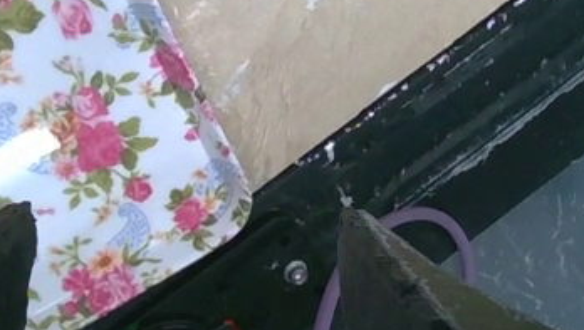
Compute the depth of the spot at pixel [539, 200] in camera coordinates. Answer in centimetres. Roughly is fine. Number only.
45

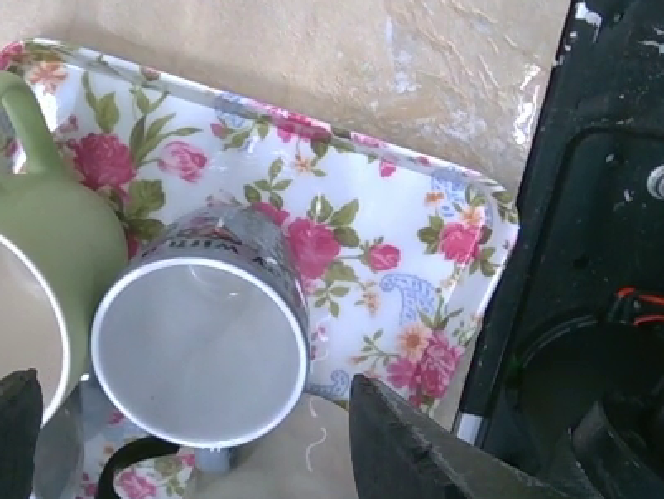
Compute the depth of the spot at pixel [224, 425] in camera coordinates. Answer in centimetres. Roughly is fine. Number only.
22

